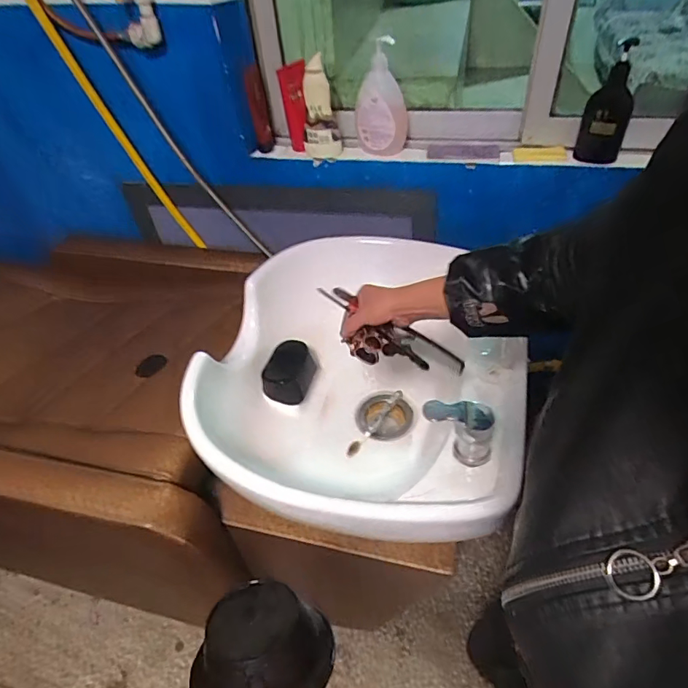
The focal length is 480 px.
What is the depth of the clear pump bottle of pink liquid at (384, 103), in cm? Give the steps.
Edge pixels: (381, 35), (380, 156)
Actual size ≈ 23.1 cm
Apparent size = √((381 − 380)² + (156 − 35)²) = 121 px
Depth = focal length × actual size ÷ apparent size = 480 × 23.1 ÷ 121 = 91.6 cm
